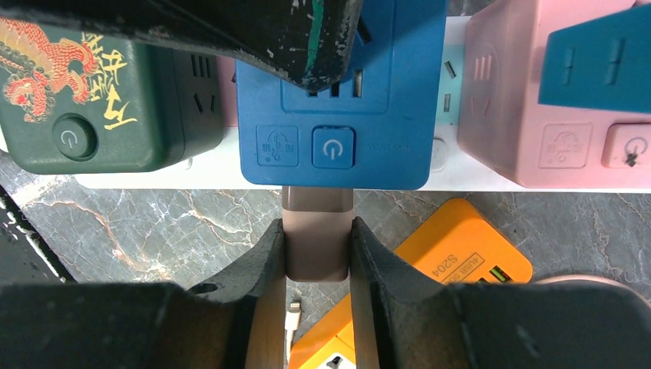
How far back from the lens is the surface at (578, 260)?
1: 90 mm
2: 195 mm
2

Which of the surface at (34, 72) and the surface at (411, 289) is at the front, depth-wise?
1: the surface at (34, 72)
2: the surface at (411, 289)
2

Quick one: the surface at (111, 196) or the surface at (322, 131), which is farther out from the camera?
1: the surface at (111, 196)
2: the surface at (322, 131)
1

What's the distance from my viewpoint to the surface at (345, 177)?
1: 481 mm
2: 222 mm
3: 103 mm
3

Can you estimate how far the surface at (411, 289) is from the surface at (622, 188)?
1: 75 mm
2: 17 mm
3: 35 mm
1

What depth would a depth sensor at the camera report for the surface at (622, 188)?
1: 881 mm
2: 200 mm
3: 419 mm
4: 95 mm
4

